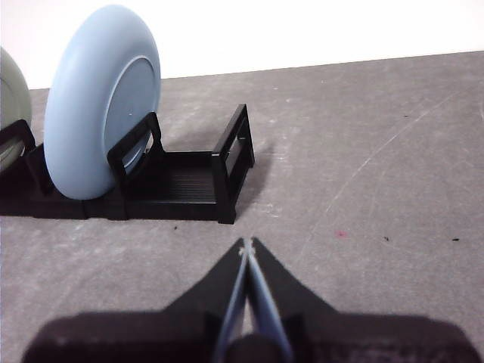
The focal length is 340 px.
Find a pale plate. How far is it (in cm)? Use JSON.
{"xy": [104, 90], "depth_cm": 28.6}
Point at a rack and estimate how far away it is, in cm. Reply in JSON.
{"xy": [187, 184], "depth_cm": 39.7}
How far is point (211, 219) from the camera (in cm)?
34.2
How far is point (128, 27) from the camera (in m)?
0.30
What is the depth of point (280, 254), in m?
0.29
